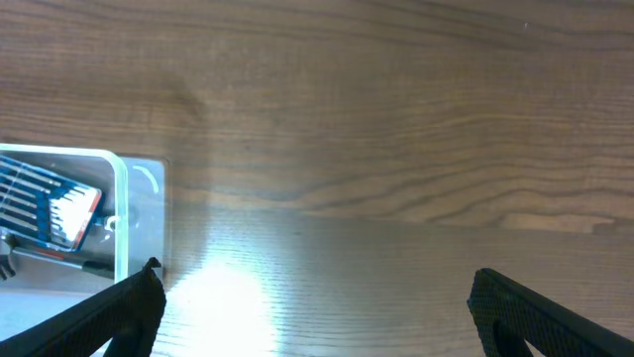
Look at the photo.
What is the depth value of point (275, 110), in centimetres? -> The camera is 35.0 cm from point (275, 110).
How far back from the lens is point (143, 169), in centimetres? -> 35.7 cm, roughly.
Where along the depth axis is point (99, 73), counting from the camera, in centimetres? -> Approximately 35.4 cm.
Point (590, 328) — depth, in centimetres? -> It's about 6.1 cm away.
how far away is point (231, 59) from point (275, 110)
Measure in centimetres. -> The distance is about 7.4 cm.
